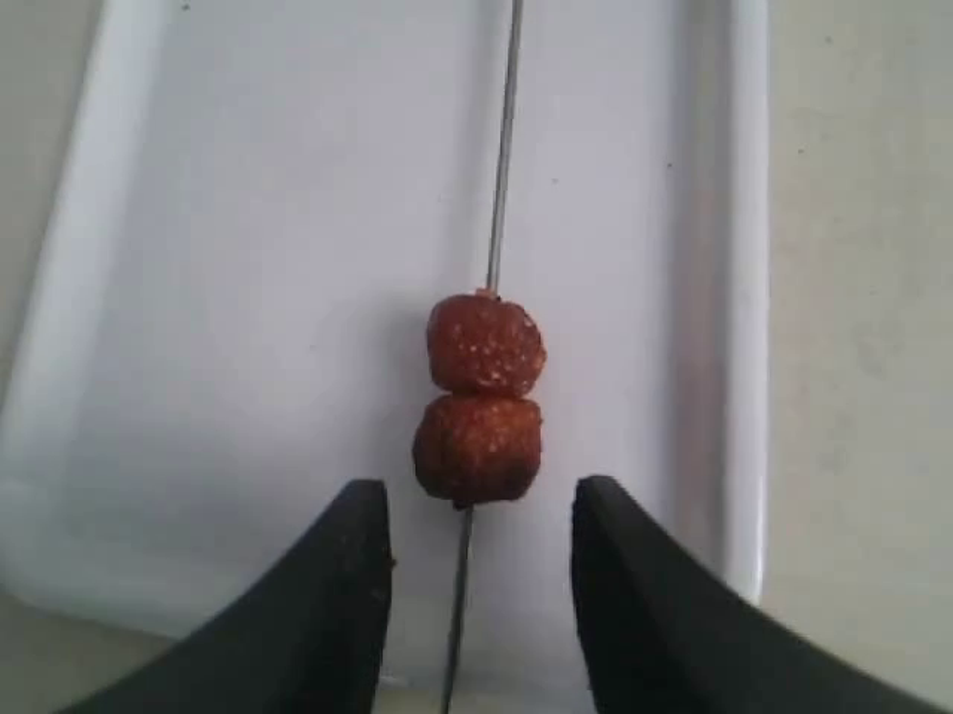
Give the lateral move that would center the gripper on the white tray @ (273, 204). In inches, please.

2.1 inches to the left.

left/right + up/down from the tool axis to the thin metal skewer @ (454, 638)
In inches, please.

0.2 inches to the left and 1.4 inches down.

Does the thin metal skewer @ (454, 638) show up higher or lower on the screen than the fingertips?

Lower.

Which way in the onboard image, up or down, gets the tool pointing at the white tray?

Up.

